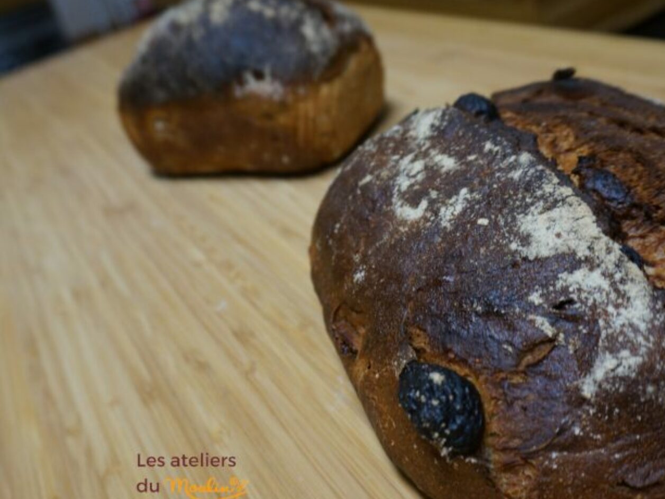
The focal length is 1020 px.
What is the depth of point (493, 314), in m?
0.201
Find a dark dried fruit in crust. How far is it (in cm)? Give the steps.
Position in the image: (442, 406)
Edges: (405, 364), (477, 447)
Apparent size = sqrt((477 - 405)^2 + (447 - 364)^2) = 110 px
Actual size ≈ 2.1 cm
Distance = focal length * actual size / apparent size = 1020 * 2.1 / 110 = 19.5 cm
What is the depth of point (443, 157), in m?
0.236
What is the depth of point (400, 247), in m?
0.223
